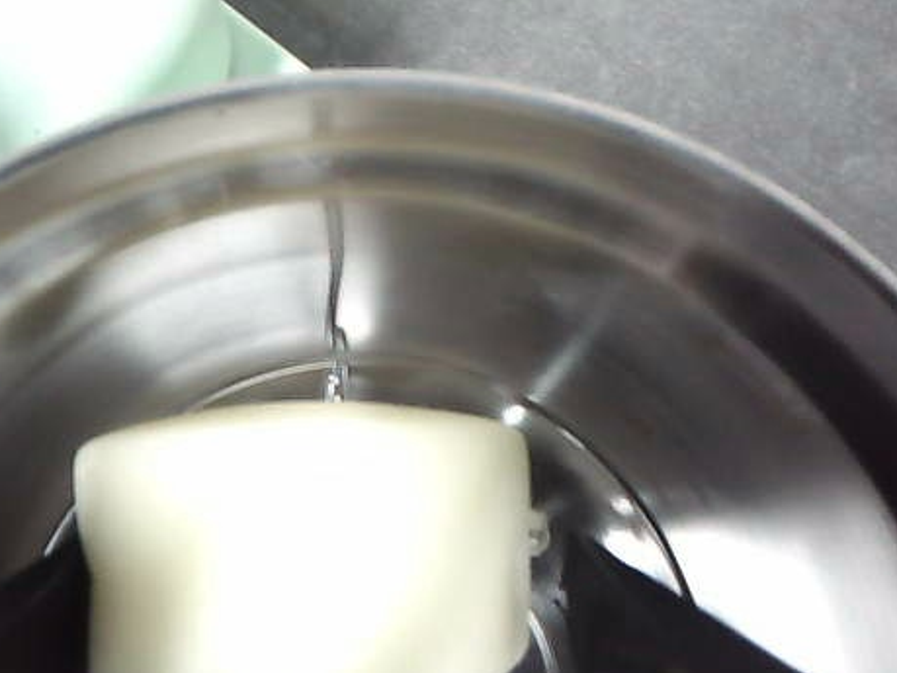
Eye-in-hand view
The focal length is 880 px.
Question: In gripper coordinates, how is the pot at (469,220) offset from the fingertips? [m] Tell me briefly.
Answer: Roughly 0.016 metres right, 0.049 metres up and 0.001 metres back.

Question: Please report the left/right offset of the plain bun at (303,552) from the gripper. [m] Tell me briefly.
Answer: 0.004 metres left, more or less.

Question: Quick one: depth of the plain bun at (303,552)? [m] Tell me briefly.
Answer: I'd say 0.095 metres.

